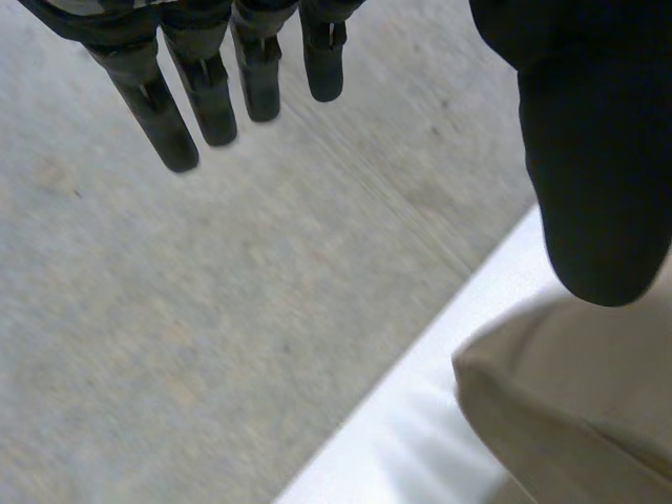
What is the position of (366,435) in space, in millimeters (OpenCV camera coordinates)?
(27, 164, 375)

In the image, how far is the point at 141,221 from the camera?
43.9 centimetres

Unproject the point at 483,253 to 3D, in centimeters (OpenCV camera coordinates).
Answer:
(17.5, -0.2, 49.3)

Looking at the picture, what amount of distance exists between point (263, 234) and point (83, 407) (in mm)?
251

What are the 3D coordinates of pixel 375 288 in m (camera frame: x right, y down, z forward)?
(0.043, 0.037, 0.469)

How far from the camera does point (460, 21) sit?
1.726ft

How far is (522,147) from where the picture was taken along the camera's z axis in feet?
1.699

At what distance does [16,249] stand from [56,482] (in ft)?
0.772

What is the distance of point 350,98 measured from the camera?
49.1cm

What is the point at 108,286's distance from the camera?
1.400 ft

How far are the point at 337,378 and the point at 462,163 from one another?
0.296 metres

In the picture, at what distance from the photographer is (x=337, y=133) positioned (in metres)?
0.483

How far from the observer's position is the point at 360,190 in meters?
0.480

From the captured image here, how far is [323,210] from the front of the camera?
1.543 feet

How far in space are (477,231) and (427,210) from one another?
0.066 meters

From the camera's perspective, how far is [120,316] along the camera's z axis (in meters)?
0.425

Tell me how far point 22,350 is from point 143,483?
180 mm

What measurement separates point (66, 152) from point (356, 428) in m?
0.417
